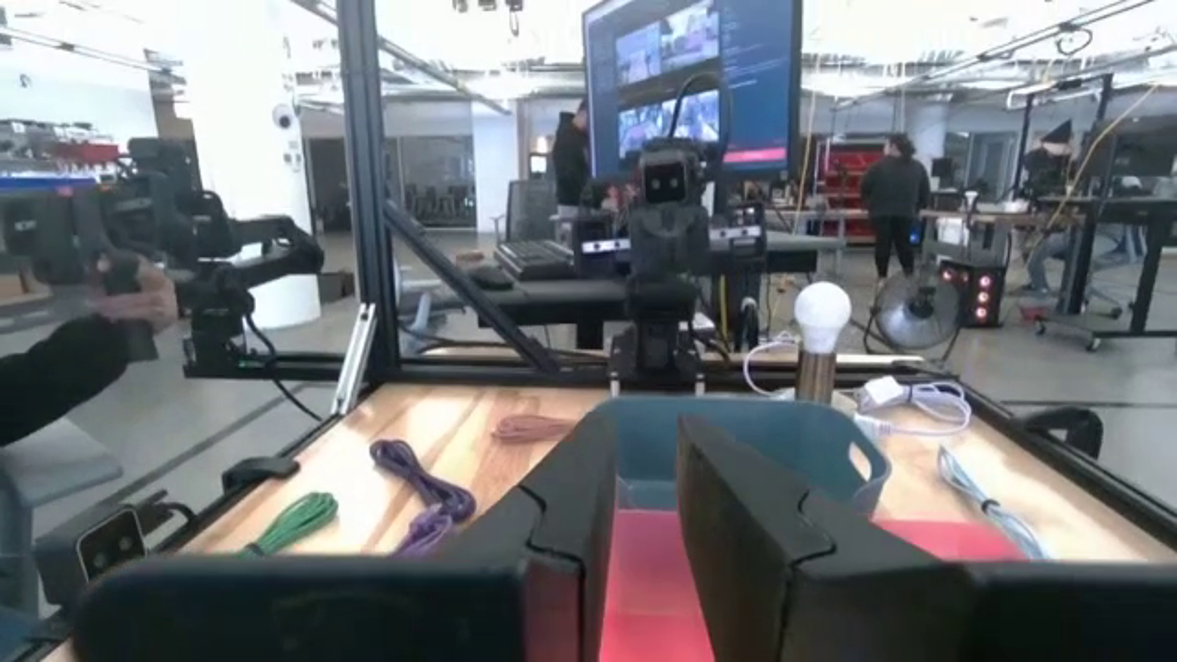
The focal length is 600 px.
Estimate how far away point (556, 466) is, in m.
0.081
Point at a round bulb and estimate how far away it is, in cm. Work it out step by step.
Pixel: (822, 300)
Endpoints: (822, 282), (822, 353)
Span in the image = 353 - 282 = 71 px
Actual span: about 7.6 cm
Distance = focal length * actual span / span in the image = 600 * 7.6 / 71 = 64.2 cm
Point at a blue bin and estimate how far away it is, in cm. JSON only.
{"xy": [802, 433], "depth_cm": 49.2}
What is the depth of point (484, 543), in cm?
6.1
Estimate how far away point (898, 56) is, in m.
4.444
